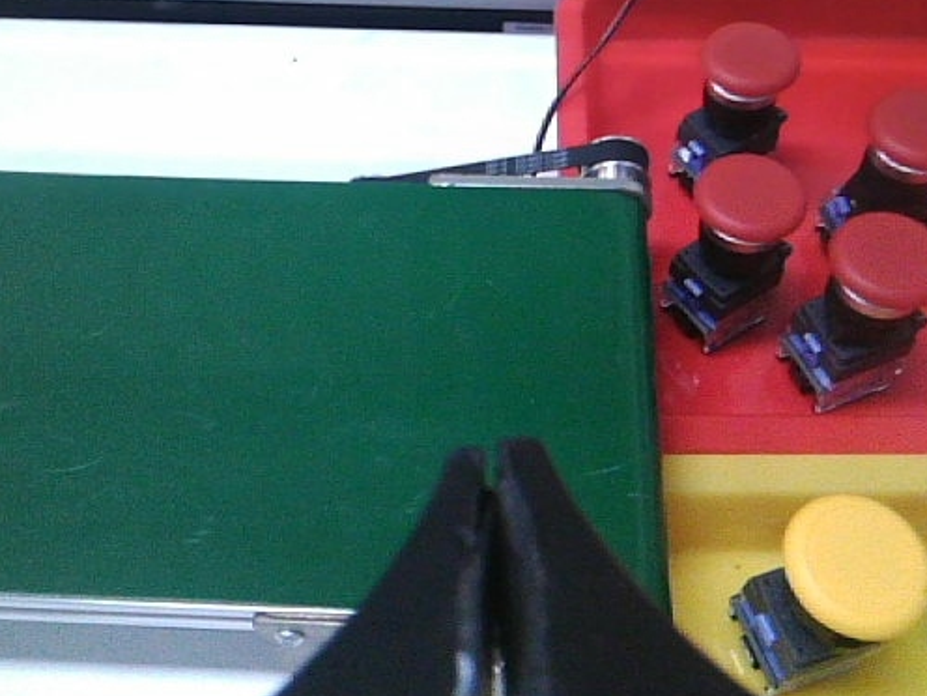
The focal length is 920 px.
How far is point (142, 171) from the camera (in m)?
0.427
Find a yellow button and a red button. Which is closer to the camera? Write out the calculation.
Yellow button: pixel (858, 567), depth ≈ 23.7 cm
Red button: pixel (750, 201), depth ≈ 31.3 cm
Compare the depths: 23.7 < 31.3
Closer to the camera: yellow button
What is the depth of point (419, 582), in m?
0.081
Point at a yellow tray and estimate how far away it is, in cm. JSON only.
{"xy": [729, 502], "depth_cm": 30.2}
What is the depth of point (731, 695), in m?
0.064
